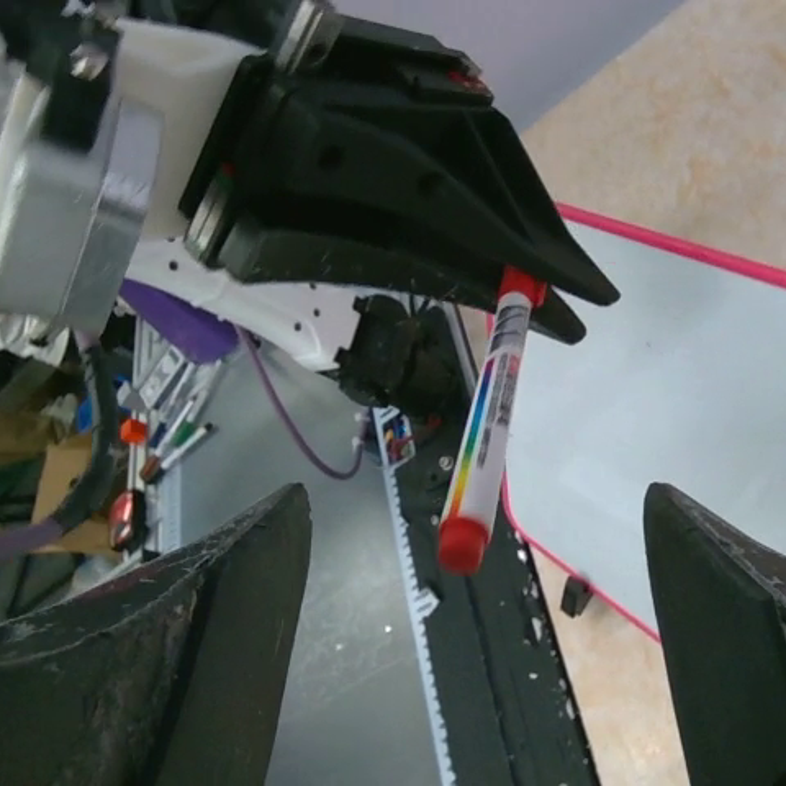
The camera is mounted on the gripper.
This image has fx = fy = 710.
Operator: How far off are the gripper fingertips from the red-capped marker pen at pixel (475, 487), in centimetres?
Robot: 0.2 cm away.
